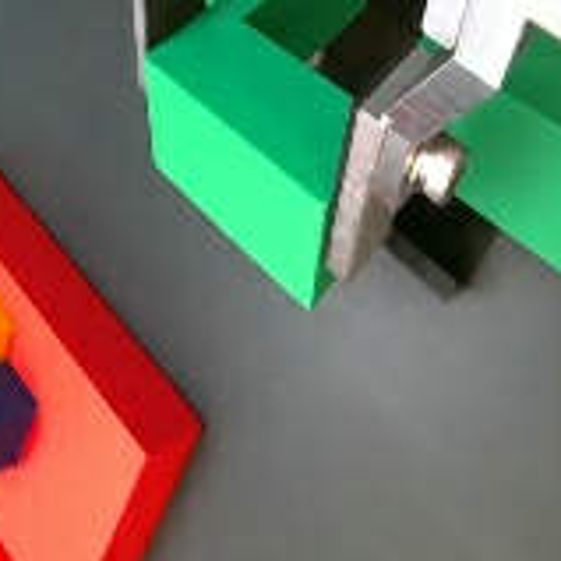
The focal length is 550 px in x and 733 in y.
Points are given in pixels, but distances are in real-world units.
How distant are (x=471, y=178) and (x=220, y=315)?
0.148m

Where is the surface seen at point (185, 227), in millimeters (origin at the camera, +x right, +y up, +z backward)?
(-52, 22, -298)

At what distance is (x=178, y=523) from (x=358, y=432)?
0.113m

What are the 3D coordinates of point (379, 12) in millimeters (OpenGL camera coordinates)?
(43, 89, -246)

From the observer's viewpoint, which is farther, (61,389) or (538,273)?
(61,389)

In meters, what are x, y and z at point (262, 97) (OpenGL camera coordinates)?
(-0.005, 0.039, -0.156)

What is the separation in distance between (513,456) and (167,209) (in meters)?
0.189

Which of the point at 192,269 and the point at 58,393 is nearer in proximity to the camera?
the point at 58,393

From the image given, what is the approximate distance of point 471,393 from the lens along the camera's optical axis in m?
0.245

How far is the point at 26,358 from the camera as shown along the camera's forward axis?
0.277 metres

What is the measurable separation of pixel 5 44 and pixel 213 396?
0.229 meters

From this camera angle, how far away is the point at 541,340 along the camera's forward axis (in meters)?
0.234

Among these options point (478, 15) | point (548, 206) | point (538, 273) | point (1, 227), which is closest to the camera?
point (478, 15)

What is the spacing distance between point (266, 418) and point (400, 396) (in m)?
0.068

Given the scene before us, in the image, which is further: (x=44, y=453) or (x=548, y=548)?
(x=44, y=453)

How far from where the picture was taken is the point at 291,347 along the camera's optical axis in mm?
276

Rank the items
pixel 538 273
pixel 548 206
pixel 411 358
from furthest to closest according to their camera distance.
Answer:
pixel 411 358
pixel 538 273
pixel 548 206

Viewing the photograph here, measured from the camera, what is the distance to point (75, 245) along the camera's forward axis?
12.96 inches

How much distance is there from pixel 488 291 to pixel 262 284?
10.4 cm

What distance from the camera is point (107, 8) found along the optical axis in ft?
1.029

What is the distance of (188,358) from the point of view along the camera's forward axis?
0.300 m

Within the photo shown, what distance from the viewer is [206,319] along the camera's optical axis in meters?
0.295

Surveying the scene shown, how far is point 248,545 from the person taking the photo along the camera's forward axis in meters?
0.290
